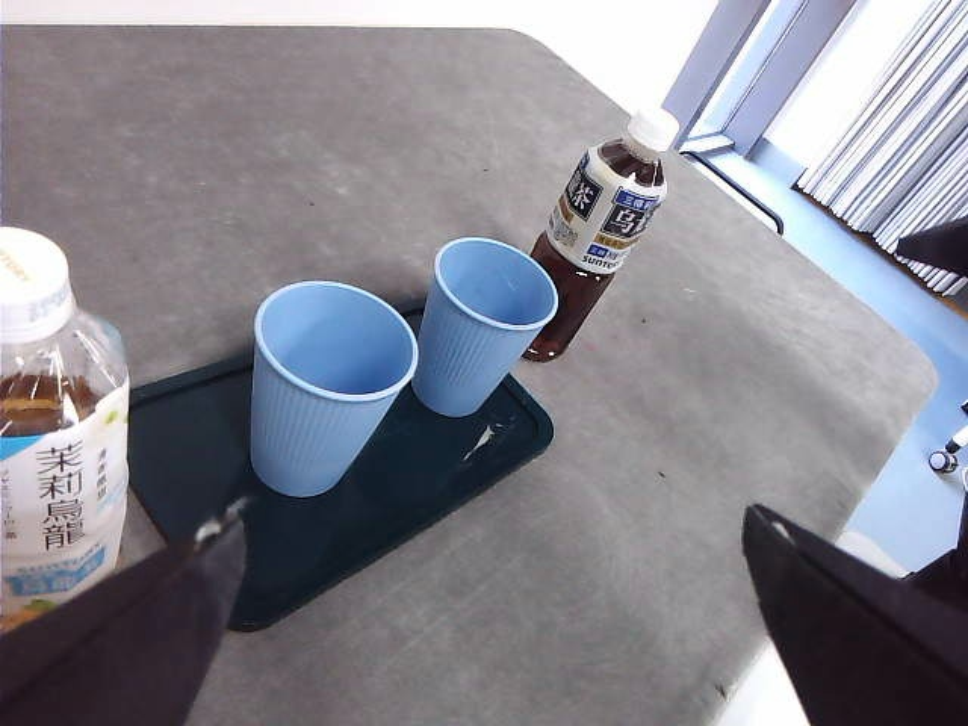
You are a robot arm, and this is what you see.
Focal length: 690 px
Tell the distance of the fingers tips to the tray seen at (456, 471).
roughly 34.2 cm
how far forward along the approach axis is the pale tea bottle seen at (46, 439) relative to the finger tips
roughly 7.7 cm
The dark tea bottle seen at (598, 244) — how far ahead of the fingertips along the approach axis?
roughly 38.0 cm
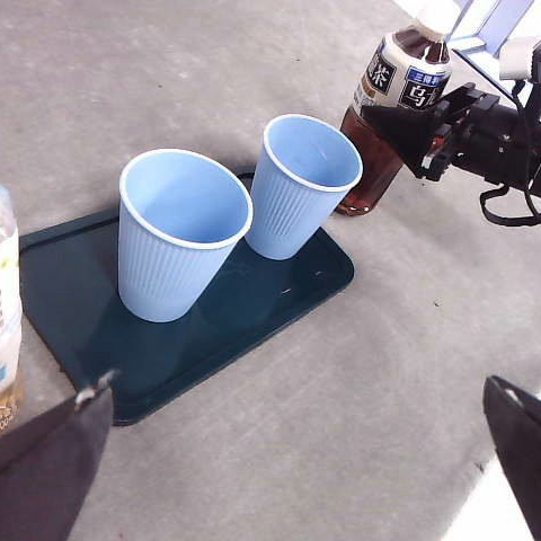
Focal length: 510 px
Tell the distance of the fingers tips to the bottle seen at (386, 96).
roughly 37.0 cm
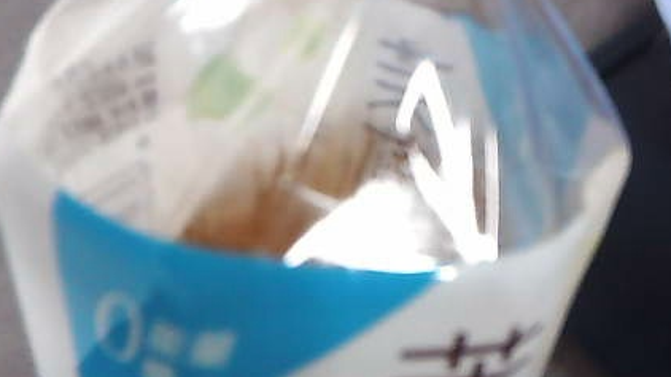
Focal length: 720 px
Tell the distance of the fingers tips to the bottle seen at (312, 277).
roughly 7.3 cm
